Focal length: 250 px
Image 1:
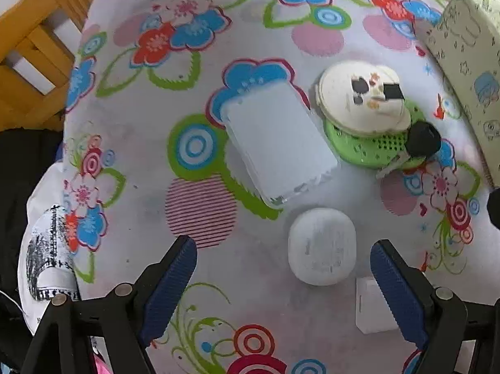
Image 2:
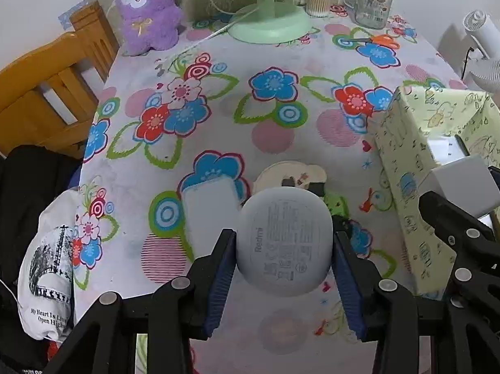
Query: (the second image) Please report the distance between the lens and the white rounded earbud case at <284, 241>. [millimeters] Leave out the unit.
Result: 108
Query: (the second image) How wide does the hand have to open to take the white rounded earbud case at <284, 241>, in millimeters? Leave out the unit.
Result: 43
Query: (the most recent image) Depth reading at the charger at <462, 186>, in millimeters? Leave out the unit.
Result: 118
